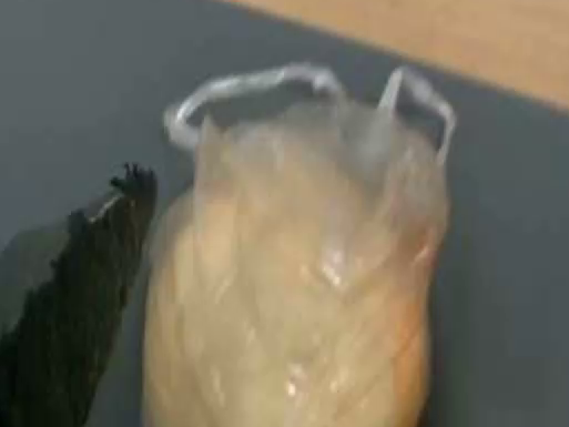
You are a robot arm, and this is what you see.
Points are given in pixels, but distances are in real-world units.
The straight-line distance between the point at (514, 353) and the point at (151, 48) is 16.2 cm.
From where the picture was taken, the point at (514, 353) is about 16.7 cm away.
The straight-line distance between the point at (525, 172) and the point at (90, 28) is 18.1 cm.
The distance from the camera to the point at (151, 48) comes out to 22.3 cm.
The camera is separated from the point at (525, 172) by 20.1 cm.
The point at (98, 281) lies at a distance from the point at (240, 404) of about 3.5 cm.
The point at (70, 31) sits 22.6 cm from the camera.
